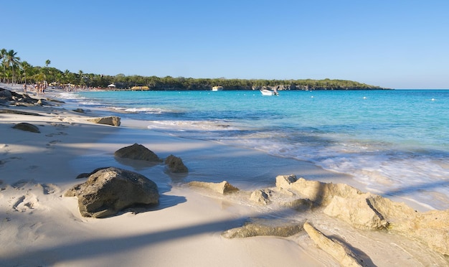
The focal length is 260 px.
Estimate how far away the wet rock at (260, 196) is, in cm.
393.6
